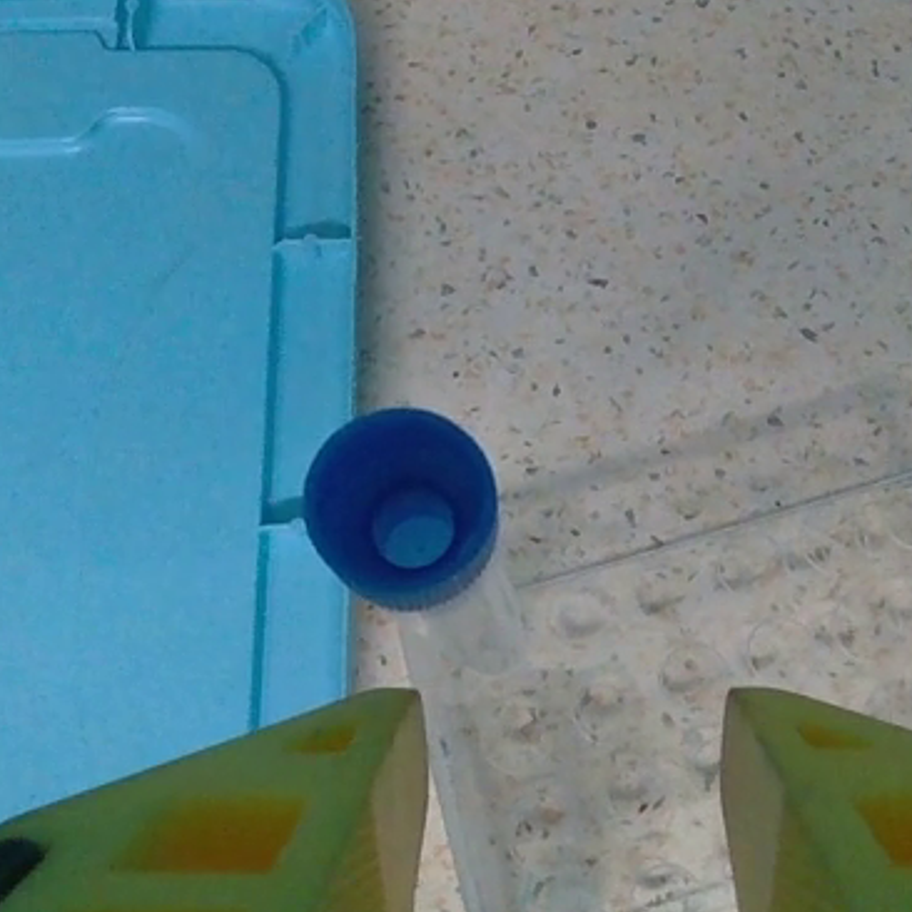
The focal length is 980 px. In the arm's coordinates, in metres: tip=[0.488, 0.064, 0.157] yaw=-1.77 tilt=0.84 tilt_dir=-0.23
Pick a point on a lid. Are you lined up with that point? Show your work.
Lid: at (36, 394)
Spot straight below the gripper: (553, 752)
Gap right in the image ≈ -0.130 m
Gap up in the image ≈ 0.084 m
Image right, in the arm's axes = (cos(yaw), sin(yaw)) = (cos(-1.77), sin(-1.77)) = (-0.198, -0.980)
Image up, in the arm's axes = (-sin(yaw), cos(yaw)) = (0.980, -0.198)
Move = gap right * image right + gap up * image up = -0.130 * (-0.198, -0.980) + 0.084 * (0.980, -0.198) = (0.108, 0.111) m
New position = tip + move = (0.488, 0.064) + (0.108, 0.111) = (0.596, 0.175) m
Distance to move = sqrt(0.108^2 + 0.111^2) = 0.155 m
Lined up (within 0.02 m)? 0.155 >= 0.02, so no
